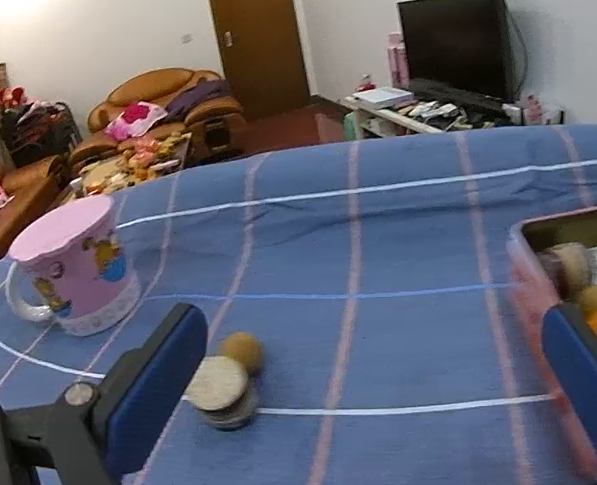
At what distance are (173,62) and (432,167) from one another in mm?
4104

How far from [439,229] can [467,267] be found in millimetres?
37

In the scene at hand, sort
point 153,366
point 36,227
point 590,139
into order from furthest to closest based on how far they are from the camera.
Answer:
point 36,227
point 590,139
point 153,366

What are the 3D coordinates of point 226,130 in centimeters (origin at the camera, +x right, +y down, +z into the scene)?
(-59.4, -87.9, 313.4)

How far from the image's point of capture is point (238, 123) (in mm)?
3144

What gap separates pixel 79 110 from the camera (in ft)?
11.936

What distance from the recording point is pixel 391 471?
0.156 metres

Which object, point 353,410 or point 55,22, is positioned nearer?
point 353,410

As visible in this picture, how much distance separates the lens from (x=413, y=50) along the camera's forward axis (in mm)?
1809

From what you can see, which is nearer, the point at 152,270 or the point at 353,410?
the point at 353,410

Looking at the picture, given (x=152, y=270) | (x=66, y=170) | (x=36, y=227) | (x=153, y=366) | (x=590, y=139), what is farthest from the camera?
(x=66, y=170)

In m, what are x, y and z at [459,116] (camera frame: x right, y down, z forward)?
(0.637, -0.499, 1.471)

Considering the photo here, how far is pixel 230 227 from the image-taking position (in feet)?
1.131

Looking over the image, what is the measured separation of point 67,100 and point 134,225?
413.8cm

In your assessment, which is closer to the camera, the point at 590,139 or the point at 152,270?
the point at 590,139

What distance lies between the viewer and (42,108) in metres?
3.129

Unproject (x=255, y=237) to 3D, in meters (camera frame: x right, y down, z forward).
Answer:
(-0.035, -0.003, 0.333)

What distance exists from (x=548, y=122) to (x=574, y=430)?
1.262 m

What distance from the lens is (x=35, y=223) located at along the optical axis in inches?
12.14

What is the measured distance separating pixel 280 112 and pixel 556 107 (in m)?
3.404

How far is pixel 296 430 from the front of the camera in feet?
0.621

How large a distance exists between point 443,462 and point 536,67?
1592 millimetres

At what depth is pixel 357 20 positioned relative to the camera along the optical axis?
2.690m
